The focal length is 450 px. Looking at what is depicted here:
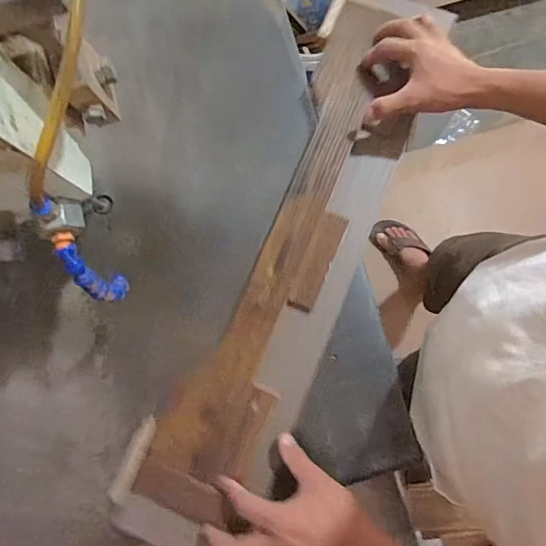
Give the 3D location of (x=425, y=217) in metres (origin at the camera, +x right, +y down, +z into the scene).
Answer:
(0.498, -0.180, 1.447)

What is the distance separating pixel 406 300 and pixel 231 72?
903mm

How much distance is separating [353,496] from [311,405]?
0.105 metres

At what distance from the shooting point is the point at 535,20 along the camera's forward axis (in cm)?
154.6

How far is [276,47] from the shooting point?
59.7cm

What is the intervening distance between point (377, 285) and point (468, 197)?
1.428ft

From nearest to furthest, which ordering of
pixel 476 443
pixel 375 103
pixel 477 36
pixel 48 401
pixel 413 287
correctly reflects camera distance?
pixel 476 443 < pixel 375 103 < pixel 48 401 < pixel 413 287 < pixel 477 36

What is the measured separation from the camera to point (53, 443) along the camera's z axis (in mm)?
541

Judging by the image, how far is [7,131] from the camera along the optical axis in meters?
0.273

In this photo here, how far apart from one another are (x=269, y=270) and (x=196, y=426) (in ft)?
0.609

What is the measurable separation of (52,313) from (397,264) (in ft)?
3.168

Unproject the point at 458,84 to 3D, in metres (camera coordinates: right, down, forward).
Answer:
(0.191, -0.192, 0.447)

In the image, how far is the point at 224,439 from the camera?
1.636 ft

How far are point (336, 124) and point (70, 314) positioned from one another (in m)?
0.395

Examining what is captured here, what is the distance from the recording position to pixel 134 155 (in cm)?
57.8

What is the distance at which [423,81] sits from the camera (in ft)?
1.527

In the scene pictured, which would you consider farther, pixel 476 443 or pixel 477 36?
pixel 477 36

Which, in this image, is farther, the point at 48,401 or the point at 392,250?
the point at 392,250

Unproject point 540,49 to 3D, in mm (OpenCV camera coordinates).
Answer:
(996, -832, 1606)

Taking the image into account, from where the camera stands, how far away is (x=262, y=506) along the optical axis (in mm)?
444

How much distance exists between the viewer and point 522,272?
427 millimetres

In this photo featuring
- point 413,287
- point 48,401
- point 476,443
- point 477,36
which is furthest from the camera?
point 477,36
